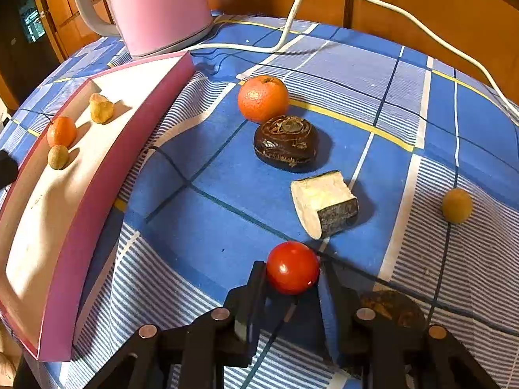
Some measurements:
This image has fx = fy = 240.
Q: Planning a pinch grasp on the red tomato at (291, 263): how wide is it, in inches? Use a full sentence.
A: In reality, the red tomato at (291, 263) is 1.0 inches wide.
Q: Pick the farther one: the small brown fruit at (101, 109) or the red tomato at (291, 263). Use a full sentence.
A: Of the small brown fruit at (101, 109) and the red tomato at (291, 263), the one sitting further away is the small brown fruit.
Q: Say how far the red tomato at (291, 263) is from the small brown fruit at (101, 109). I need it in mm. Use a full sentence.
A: distance from the red tomato at (291, 263) to the small brown fruit at (101, 109) is roughly 237 millimeters
